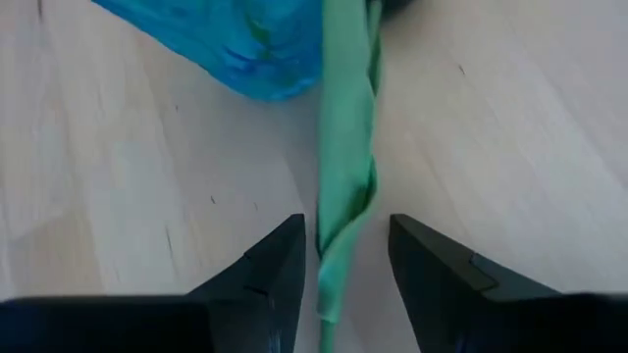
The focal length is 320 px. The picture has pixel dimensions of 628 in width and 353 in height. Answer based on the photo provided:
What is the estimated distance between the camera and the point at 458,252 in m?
0.07

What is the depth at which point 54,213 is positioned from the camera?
149mm

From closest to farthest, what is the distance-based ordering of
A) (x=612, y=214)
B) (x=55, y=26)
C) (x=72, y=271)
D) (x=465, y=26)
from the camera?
1. (x=612, y=214)
2. (x=465, y=26)
3. (x=72, y=271)
4. (x=55, y=26)

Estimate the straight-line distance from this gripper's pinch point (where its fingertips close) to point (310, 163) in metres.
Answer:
0.03

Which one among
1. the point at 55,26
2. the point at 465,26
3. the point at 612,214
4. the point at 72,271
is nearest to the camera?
the point at 612,214

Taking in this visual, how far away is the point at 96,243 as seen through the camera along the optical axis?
0.457 feet

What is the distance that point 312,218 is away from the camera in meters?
0.12

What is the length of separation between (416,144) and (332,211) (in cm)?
3.7

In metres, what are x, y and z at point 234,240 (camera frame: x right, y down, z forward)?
(-0.030, 0.026, 0.122)

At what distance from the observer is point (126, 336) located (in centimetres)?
3.5

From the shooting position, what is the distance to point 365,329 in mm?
104

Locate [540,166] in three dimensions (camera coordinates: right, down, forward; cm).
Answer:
(7.1, -0.2, 9.9)

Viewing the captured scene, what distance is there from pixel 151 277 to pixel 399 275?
9.9cm

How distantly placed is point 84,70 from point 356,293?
169 mm

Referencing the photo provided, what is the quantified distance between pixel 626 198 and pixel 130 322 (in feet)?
0.41

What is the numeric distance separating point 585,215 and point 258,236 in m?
0.10

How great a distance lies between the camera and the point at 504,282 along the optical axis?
6.0cm

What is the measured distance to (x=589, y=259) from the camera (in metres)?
0.09

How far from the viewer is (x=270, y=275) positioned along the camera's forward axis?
63 mm

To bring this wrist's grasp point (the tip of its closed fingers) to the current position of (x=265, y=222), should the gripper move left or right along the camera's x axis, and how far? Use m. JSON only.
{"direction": "left", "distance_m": 0.029}

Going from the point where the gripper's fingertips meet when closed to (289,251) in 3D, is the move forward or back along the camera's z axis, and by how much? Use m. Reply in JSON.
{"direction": "back", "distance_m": 0.035}

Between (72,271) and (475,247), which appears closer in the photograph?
(475,247)

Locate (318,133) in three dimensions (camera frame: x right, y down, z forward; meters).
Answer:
(0.002, -0.015, 0.119)

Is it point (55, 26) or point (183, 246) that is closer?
point (183, 246)

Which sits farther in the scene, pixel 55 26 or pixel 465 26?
pixel 55 26

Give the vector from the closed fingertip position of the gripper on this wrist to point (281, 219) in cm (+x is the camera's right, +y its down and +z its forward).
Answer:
(-2.2, -0.1, 0.9)

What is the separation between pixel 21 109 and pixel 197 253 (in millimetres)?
134
